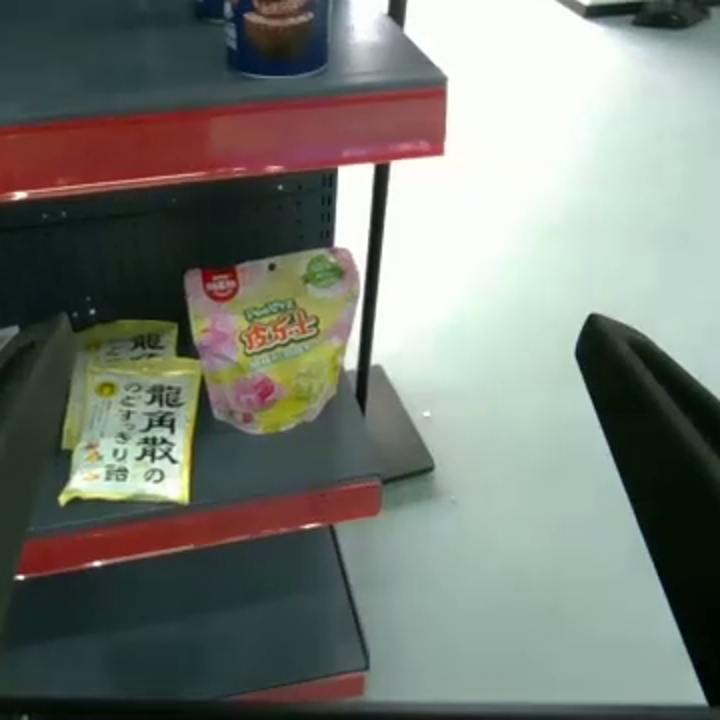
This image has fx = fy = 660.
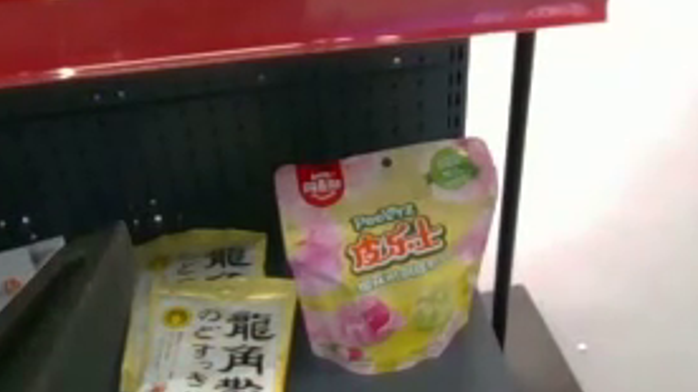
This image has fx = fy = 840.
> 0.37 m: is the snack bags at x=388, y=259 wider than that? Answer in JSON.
{"estimate": false}
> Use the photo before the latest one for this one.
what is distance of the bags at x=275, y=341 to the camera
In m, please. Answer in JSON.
{"estimate_m": 0.675}
